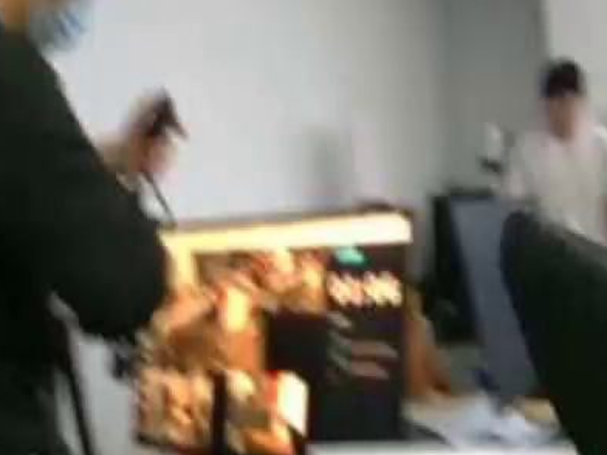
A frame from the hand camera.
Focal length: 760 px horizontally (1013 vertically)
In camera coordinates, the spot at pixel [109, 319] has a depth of 97 cm.
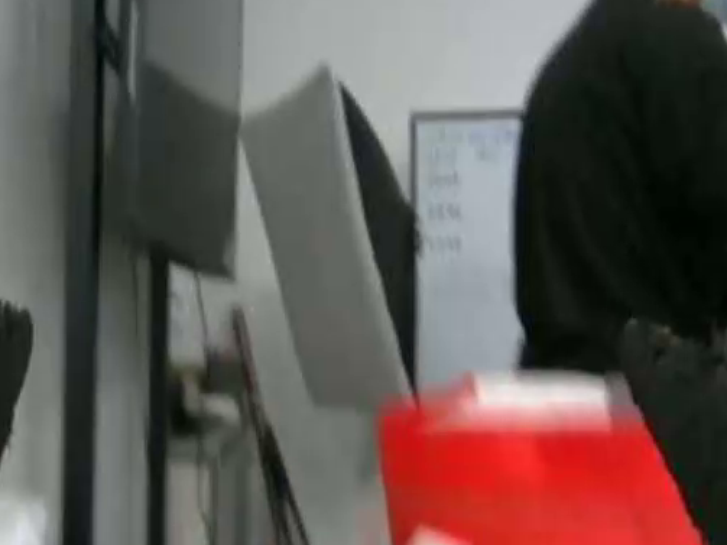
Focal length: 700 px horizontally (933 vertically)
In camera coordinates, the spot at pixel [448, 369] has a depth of 281 cm.
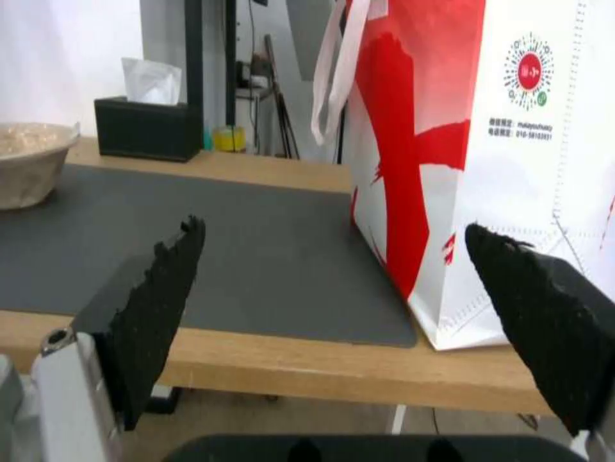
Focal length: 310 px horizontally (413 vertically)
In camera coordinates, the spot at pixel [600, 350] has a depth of 7 cm.
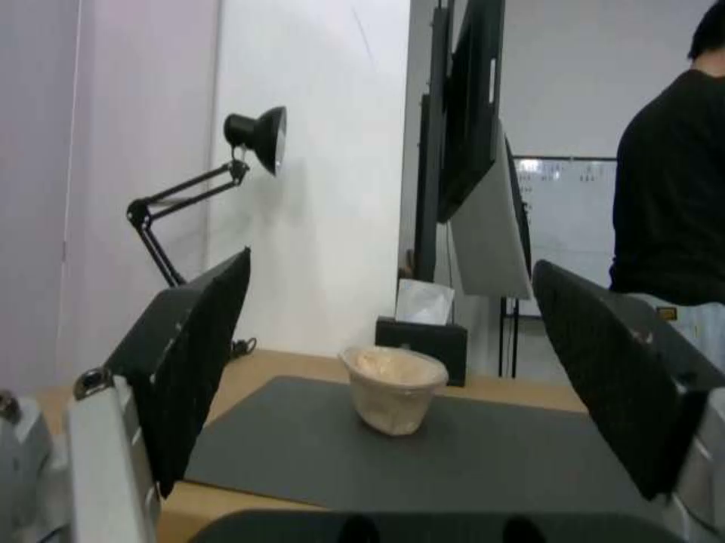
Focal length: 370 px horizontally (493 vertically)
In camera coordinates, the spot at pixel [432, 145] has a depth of 108 cm.
